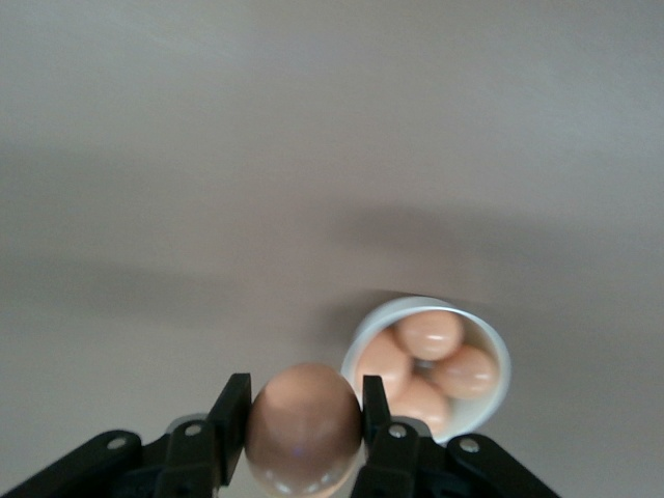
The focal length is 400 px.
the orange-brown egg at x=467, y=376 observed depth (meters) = 0.29
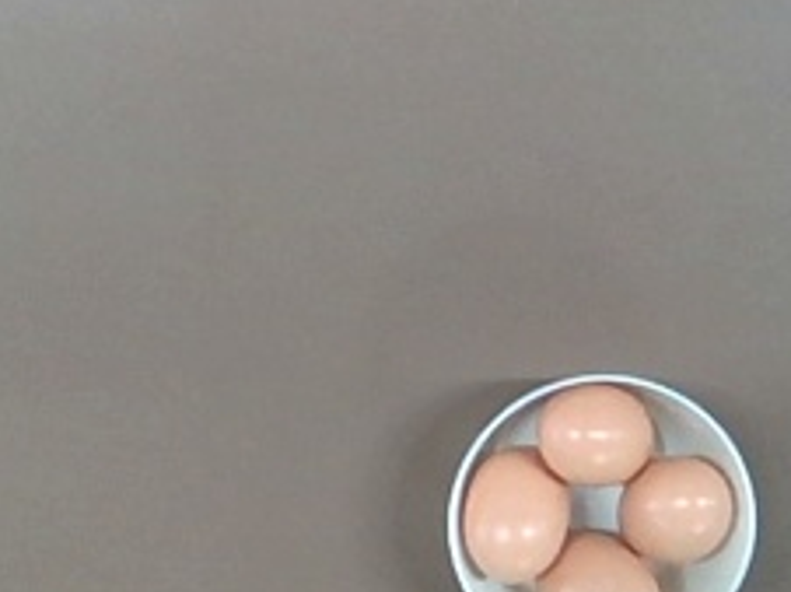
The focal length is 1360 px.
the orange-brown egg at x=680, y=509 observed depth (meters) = 0.52
